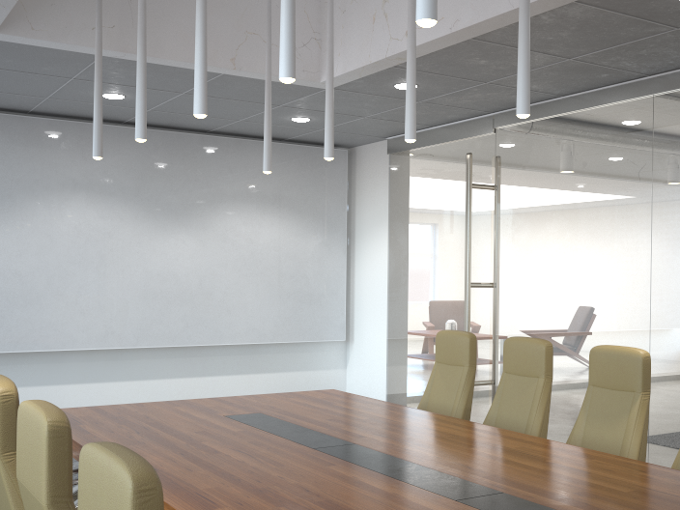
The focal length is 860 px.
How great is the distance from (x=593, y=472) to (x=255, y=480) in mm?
1577

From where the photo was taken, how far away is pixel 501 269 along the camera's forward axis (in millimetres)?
8640

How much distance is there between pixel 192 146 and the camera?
1009 cm

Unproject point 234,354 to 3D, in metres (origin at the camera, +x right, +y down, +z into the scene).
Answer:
(-1.29, 1.21, 10.52)

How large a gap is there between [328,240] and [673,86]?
203 inches

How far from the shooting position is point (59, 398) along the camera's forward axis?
31.1ft

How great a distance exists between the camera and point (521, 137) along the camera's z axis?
8.44 meters

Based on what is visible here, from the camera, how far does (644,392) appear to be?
4.90 metres

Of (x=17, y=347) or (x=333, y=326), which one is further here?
(x=333, y=326)

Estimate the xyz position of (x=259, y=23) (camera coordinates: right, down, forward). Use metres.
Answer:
(-0.67, -1.92, 7.24)

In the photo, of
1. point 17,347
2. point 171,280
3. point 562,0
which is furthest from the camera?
point 171,280

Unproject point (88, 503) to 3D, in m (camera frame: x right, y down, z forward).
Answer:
(-0.59, 0.59, 2.03)

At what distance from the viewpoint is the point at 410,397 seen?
9.97 m

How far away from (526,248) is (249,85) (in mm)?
3060

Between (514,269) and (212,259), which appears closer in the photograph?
(514,269)

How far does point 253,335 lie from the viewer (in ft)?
34.2

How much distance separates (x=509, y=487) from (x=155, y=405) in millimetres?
3084

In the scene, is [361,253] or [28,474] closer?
[28,474]

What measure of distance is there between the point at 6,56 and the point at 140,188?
298 centimetres

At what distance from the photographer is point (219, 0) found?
7069 millimetres

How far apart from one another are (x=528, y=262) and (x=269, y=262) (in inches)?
139

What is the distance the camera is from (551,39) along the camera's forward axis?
19.8 ft

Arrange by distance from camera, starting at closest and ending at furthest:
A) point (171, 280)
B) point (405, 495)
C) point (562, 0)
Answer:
point (405, 495), point (562, 0), point (171, 280)
